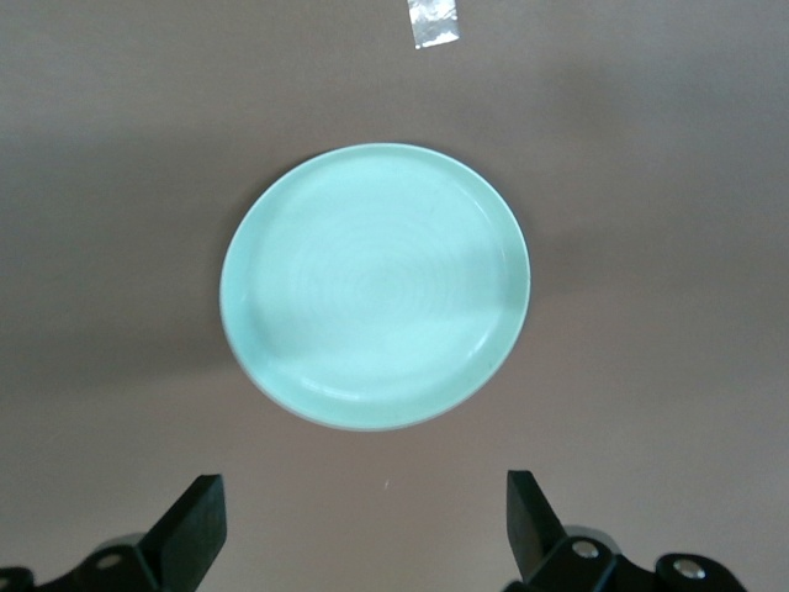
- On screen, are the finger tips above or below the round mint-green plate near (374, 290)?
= below
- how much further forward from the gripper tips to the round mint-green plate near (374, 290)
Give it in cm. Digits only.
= 14.1
